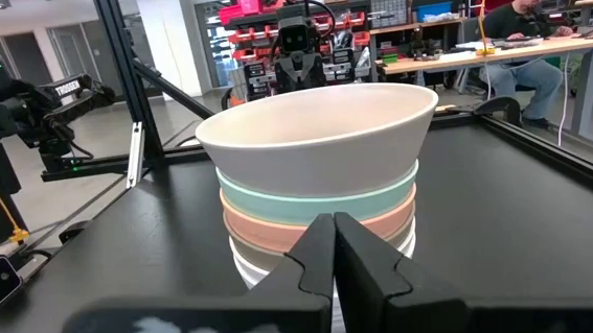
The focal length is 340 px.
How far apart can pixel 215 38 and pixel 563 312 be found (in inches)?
218.27

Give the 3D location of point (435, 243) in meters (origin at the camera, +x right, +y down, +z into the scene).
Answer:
(0.157, 0.087, 0.378)

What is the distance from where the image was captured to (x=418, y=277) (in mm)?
64

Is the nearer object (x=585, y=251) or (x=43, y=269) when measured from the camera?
(x=585, y=251)

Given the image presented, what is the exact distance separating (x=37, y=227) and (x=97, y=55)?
10.569ft

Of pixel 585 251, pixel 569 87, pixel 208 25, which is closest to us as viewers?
pixel 585 251

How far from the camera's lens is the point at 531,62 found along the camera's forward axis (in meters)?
2.518

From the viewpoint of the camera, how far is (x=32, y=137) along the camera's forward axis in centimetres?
72.2

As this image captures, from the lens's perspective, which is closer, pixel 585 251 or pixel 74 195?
pixel 585 251

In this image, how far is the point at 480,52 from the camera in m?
2.246

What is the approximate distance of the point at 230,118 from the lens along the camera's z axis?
273 millimetres

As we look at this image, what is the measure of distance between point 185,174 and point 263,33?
5.626 feet

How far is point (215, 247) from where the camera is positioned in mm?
434

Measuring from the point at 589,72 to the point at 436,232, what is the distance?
2953 millimetres

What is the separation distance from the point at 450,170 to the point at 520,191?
10.7 centimetres

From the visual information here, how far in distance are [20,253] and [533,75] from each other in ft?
10.338

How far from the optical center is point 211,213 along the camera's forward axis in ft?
1.707

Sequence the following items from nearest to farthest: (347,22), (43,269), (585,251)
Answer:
(585,251) → (43,269) → (347,22)

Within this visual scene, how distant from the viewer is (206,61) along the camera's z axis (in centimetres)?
515.6

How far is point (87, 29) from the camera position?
4681 mm

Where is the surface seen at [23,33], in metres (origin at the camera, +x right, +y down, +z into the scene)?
(-3.728, -1.812, 4.573)

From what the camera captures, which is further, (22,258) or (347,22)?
(347,22)

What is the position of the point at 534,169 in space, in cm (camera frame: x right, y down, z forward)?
(35.8, 0.5, 50.0)
